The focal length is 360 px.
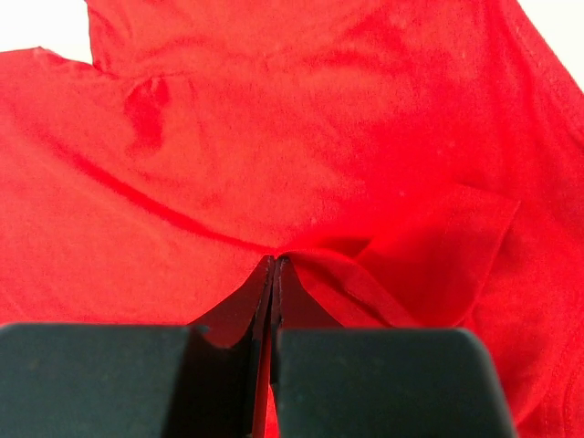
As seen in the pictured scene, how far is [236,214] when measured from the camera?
20.1 centimetres

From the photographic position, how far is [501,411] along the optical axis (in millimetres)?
31

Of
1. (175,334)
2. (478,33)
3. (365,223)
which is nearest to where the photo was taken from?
(175,334)

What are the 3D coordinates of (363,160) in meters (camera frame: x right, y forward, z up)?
(0.033, 0.170, 0.029)

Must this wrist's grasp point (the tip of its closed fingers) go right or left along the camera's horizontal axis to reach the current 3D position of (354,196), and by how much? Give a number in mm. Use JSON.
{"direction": "right", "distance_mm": 36}

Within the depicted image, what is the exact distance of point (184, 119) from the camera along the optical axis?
0.674ft

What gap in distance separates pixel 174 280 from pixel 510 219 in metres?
0.188

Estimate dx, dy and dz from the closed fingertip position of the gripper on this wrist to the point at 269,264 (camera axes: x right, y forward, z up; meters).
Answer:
(-0.002, -0.016, 0.001)

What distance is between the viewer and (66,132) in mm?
242

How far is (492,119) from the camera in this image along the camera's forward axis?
0.146 meters

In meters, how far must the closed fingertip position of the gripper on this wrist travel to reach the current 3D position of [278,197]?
0.051

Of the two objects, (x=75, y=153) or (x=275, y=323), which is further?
(x=75, y=153)

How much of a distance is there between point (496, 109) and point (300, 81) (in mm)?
88

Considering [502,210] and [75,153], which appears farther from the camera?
[75,153]

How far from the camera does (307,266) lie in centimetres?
18.0

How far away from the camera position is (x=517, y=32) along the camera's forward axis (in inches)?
5.46

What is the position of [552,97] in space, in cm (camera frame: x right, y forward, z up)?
(10.1, 13.8, 4.9)

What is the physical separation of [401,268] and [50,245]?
25.9 cm

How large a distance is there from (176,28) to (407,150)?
0.142 metres

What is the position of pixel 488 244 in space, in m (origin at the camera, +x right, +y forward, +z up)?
(0.083, 0.153, -0.009)

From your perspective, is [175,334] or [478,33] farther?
[478,33]

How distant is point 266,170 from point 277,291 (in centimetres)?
10.0

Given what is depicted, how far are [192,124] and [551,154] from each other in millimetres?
174

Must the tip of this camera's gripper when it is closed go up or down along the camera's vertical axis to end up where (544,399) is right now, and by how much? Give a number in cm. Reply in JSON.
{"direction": "down", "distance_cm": 6.0}

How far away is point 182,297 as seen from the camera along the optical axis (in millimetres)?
230

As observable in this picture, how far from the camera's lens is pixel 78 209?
0.830 ft

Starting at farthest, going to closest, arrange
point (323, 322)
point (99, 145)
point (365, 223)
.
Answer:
point (99, 145), point (365, 223), point (323, 322)
